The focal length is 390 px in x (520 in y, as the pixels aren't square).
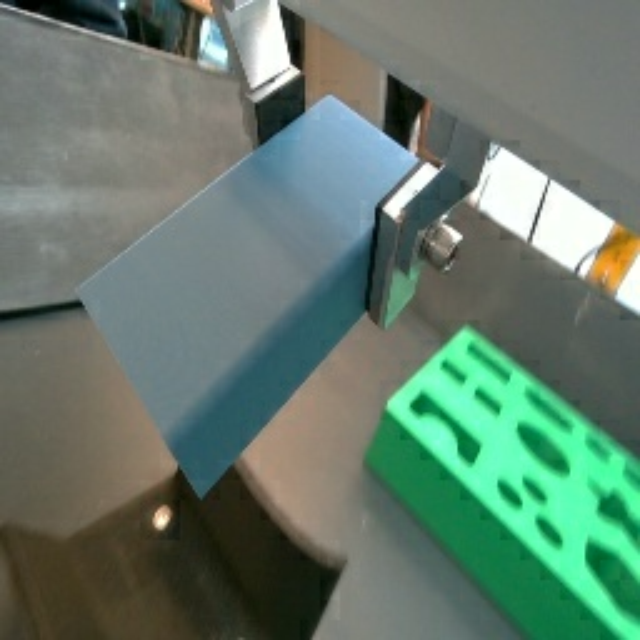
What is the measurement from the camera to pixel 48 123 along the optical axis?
0.35 meters

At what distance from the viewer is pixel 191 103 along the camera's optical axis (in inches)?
18.72

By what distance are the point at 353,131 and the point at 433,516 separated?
10.33 inches

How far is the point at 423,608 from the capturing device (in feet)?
0.89

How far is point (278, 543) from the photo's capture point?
20.6 centimetres

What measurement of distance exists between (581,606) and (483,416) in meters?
0.14

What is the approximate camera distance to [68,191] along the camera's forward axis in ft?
1.16

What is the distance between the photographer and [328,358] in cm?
44.0

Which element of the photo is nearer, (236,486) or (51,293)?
(236,486)

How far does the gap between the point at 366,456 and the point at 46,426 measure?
0.25m

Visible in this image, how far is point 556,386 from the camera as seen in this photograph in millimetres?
494

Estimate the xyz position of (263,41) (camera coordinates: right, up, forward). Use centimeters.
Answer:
(-1.6, 6.8, 12.5)

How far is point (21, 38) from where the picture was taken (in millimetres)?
348

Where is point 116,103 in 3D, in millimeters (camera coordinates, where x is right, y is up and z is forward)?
(-205, 169, 403)

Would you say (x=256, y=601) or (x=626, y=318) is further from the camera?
(x=626, y=318)

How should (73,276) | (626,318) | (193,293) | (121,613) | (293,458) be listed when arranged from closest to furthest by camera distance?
(193,293) → (121,613) → (293,458) → (73,276) → (626,318)

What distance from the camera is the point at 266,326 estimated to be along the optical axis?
95mm

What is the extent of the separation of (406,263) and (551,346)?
1.574ft

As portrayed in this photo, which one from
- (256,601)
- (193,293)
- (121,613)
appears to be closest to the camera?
(193,293)

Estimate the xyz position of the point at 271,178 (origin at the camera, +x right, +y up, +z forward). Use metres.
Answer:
(-0.013, 0.032, 0.120)

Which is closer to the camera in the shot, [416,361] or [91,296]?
[91,296]

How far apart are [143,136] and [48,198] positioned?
0.380 ft

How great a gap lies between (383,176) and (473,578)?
0.28 m
